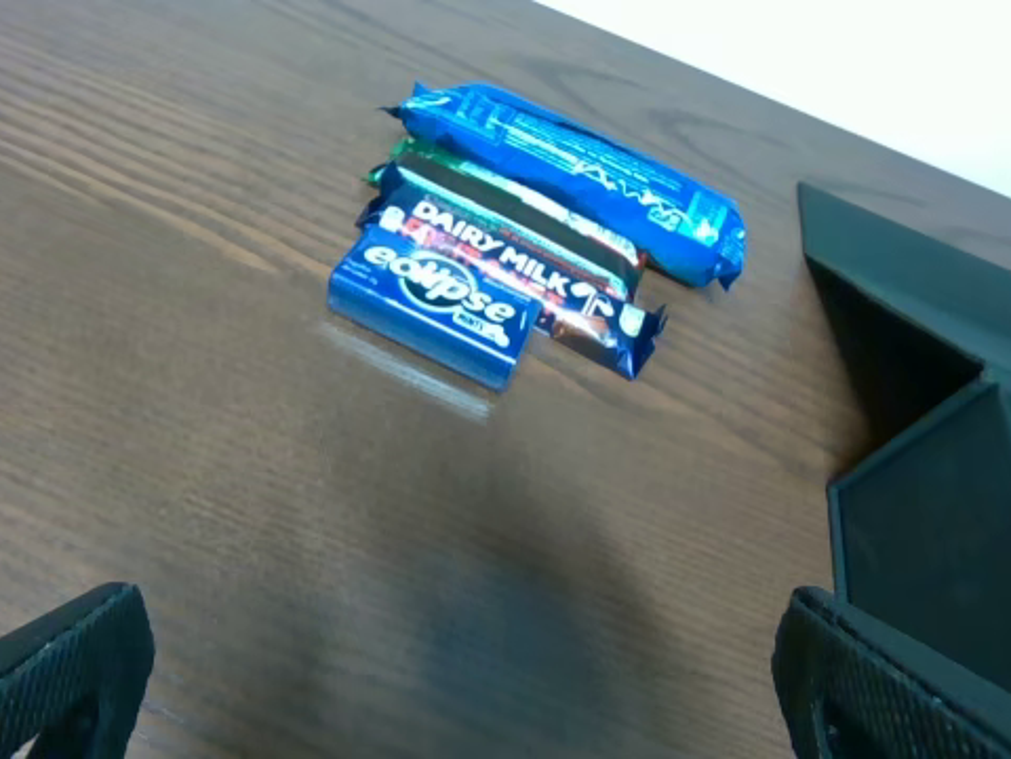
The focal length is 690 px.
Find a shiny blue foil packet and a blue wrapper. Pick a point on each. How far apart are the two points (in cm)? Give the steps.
Shiny blue foil packet: pixel (605, 180), depth ≈ 31.6 cm
Blue wrapper: pixel (413, 294), depth ≈ 26.2 cm
Gap in the image plane ≈ 10.4 cm
Depth gap = 31.6 - 26.2 = 5.4 cm
Total distance = sqrt(gap in the image plane^2 + depth gap^2) = sqrt(10.4^2 + 5.4^2) = 11.7 cm
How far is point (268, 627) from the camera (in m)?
0.198
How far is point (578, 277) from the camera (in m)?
0.303
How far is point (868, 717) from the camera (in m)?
0.074
